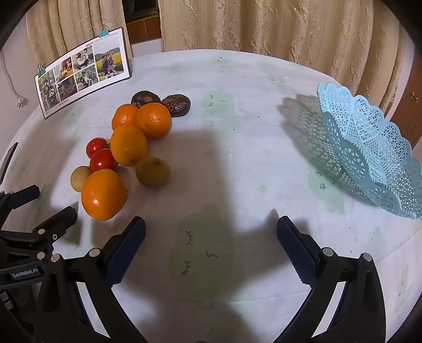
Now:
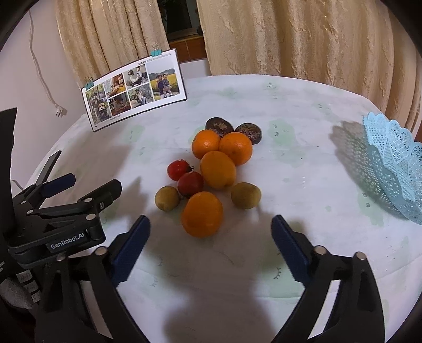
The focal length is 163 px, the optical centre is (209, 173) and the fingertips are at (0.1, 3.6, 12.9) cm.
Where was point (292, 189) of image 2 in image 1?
[215, 164]
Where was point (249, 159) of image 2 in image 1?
[169, 131]
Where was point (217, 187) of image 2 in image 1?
[123, 164]
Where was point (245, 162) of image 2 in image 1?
[164, 135]
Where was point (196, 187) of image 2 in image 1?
[100, 164]
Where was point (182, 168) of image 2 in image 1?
[98, 145]
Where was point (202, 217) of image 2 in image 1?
[92, 196]
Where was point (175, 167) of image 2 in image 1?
[92, 145]
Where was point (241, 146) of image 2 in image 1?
[155, 117]
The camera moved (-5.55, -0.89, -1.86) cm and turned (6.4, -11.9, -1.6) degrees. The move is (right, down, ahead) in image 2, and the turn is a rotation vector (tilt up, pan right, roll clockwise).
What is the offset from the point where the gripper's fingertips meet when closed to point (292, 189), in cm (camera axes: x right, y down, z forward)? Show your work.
Same point in image 1: (215, 164)
Lens distortion: too large to triangulate
Depth by eye ≈ 16.1 cm
Right of the camera ≈ 9.1 cm
Down from the camera ≈ 1.8 cm
Offset = (right, down, depth) - fingertips = (9.1, 1.8, 16.1) - (0.1, 3.6, 12.9) = (9.0, -1.8, 3.2) cm
Would closing now pinch that exact spot? no
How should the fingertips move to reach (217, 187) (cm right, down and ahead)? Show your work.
Same point in image 1: (123, 164)
Lens distortion: too large to triangulate
Depth by eye ≈ 16.5 cm
Right of the camera = (x - centre x) × depth / focal length = (217 - 209) × 16.5 / 163 = 0.8 cm
Down from the camera = (y - centre y) × depth / focal length = (187 - 173) × 16.5 / 163 = 1.4 cm
Offset = (right, down, depth) - fingertips = (0.8, 1.4, 16.5) - (0.1, 3.6, 12.9) = (0.7, -2.2, 3.6) cm
Would closing now pinch that exact spot? no
